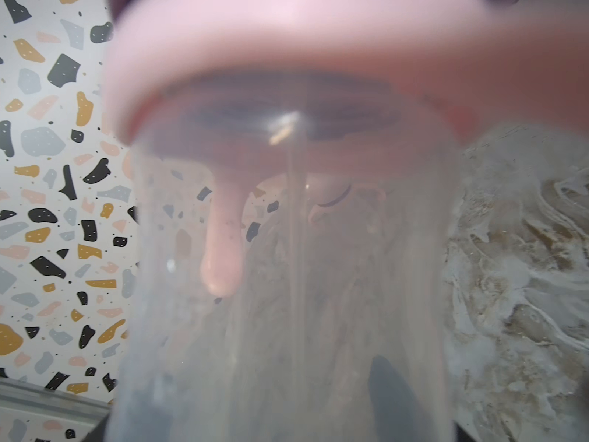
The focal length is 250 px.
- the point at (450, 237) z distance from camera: 0.357 m
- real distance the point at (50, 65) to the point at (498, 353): 0.750 m
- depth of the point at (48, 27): 0.392 m
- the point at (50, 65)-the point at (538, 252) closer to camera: The point at (538, 252)
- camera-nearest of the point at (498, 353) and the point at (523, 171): The point at (498, 353)
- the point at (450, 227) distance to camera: 0.363 m
